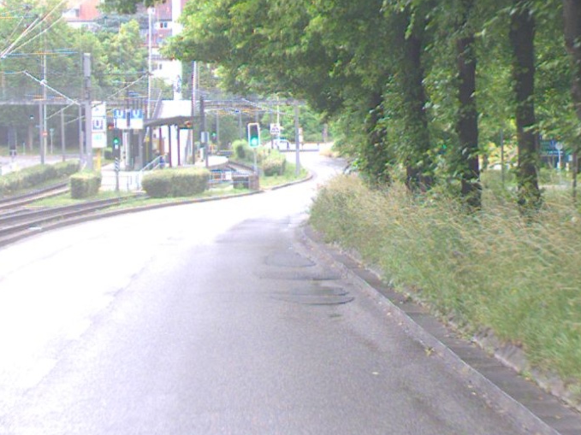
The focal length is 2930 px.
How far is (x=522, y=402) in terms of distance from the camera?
19.1m

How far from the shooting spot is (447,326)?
26.5 meters

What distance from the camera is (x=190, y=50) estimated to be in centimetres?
6425

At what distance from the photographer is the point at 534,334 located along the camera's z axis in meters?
22.0

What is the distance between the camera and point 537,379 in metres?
19.6

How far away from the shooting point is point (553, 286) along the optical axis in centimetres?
2181

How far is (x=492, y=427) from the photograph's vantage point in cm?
1737
